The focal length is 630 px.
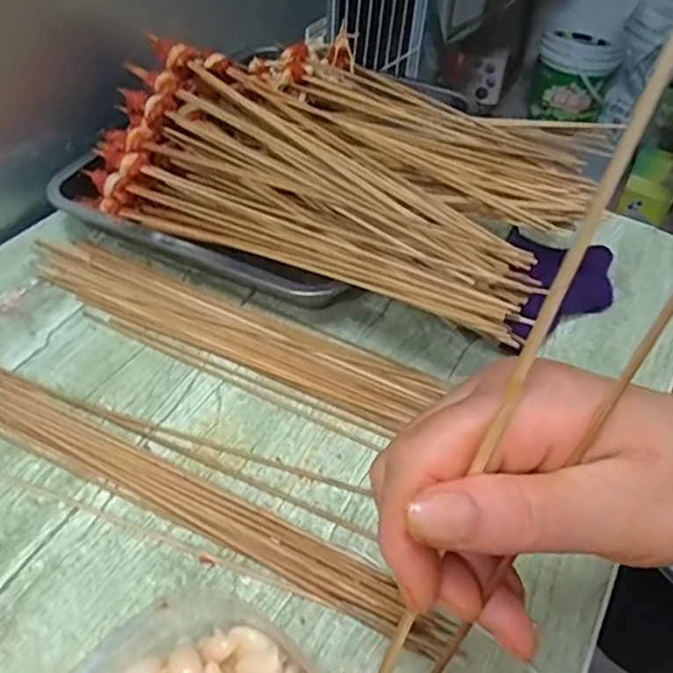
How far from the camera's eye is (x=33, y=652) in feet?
1.083

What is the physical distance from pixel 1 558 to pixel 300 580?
173mm

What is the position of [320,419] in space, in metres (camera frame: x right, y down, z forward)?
(-0.011, 0.058, 0.445)

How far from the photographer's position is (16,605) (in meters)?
0.345

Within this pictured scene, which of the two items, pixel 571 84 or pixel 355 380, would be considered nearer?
pixel 355 380

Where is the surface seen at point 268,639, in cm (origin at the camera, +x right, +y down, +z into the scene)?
(-3.2, 14.3, 30.0)

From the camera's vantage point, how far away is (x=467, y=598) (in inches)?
7.56

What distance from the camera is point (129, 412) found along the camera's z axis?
0.441 metres

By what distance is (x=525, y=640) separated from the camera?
0.195 metres

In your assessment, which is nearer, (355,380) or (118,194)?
(355,380)

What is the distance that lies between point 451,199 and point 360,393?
17.8 cm

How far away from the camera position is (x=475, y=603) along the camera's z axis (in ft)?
0.632

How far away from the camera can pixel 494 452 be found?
175 millimetres

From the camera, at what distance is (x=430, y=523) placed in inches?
6.51

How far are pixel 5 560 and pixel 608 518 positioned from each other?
0.337 meters

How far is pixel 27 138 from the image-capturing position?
61.7cm

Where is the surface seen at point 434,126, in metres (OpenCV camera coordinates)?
(0.099, -0.213, 0.641)

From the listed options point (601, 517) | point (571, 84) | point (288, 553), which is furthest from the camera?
point (571, 84)

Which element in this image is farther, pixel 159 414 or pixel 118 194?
pixel 118 194

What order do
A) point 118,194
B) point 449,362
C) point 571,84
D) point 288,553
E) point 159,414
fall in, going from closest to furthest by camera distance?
point 288,553 → point 159,414 → point 449,362 → point 118,194 → point 571,84

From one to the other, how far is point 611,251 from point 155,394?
1.357 ft

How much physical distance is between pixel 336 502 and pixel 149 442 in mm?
131

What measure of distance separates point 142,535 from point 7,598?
0.249 feet
